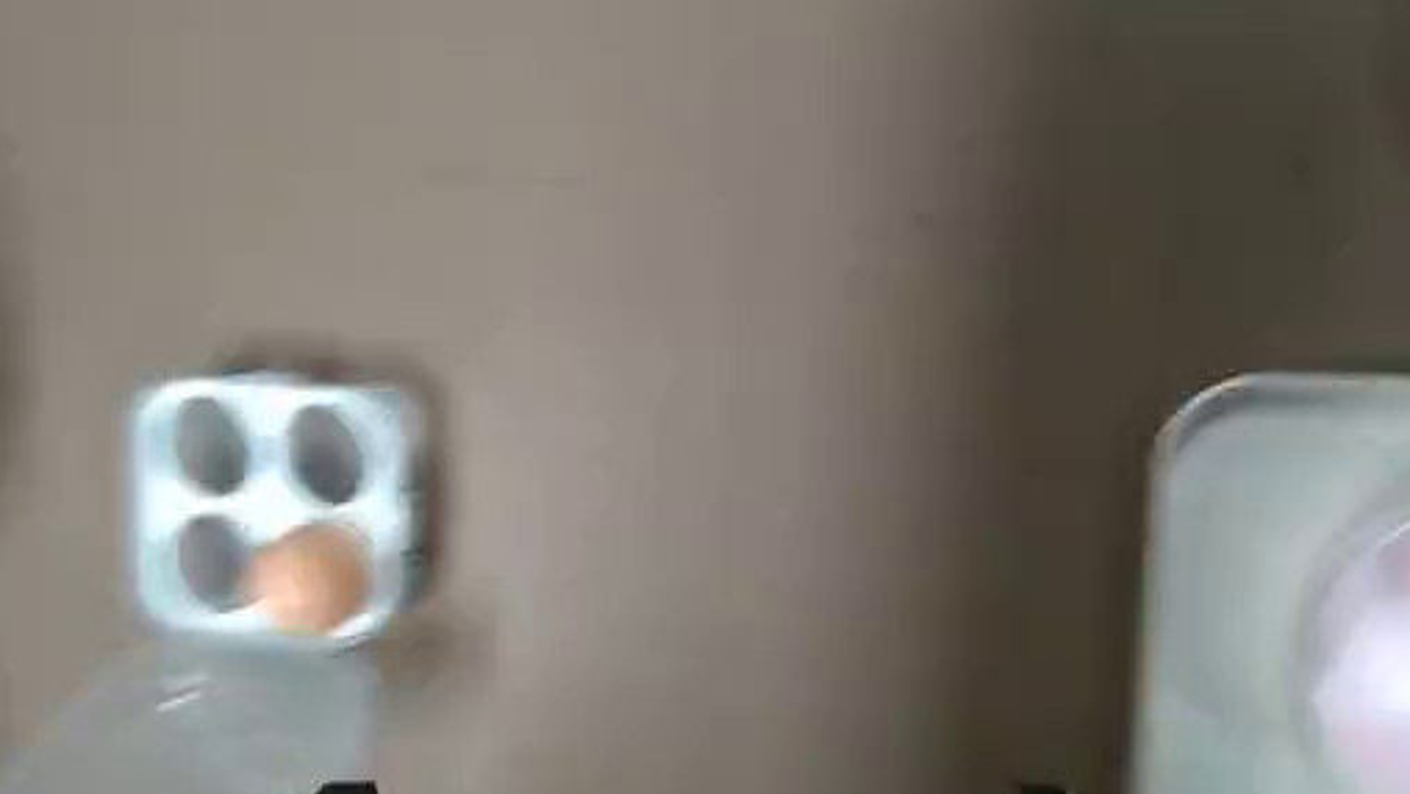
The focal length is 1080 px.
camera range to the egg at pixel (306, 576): 16 in.
